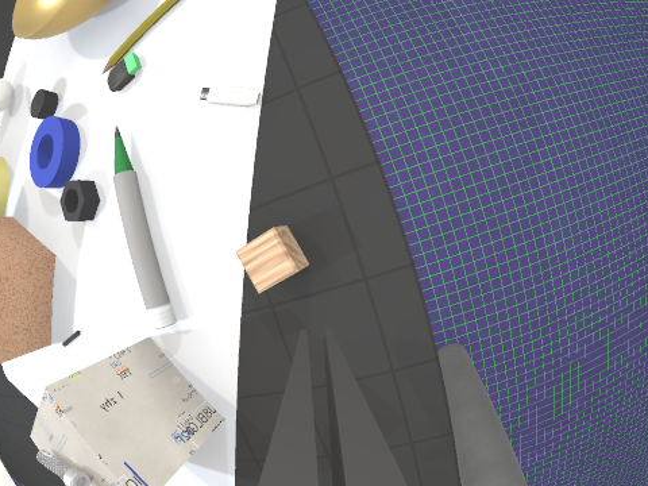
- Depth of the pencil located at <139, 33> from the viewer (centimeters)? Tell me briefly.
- I'd say 18.3 centimetres.
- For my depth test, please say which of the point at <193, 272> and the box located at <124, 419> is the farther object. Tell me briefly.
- The point at <193, 272>, by depth.
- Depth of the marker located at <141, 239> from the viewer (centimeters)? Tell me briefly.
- Maybe 18.4 centimetres.
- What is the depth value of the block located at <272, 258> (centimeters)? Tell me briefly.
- It's about 15.7 centimetres away.
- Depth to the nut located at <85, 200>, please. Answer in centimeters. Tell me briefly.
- Depth: 19.2 centimetres.
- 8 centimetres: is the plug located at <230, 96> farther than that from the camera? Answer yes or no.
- Yes
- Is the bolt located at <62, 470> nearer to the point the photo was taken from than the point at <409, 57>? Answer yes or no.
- Yes
